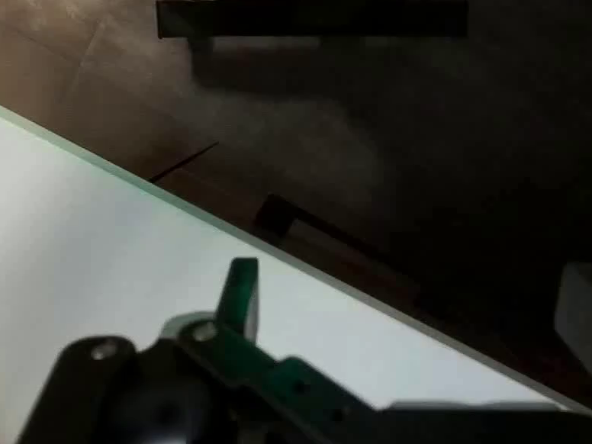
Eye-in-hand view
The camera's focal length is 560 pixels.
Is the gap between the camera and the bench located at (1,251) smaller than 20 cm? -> Nope.
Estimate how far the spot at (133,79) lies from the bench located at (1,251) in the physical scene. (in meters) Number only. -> 0.902
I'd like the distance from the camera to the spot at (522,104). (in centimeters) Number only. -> 130.9
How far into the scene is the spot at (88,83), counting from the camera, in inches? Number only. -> 49.0
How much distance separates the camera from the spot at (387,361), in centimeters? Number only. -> 45.1
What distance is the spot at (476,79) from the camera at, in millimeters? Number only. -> 1291
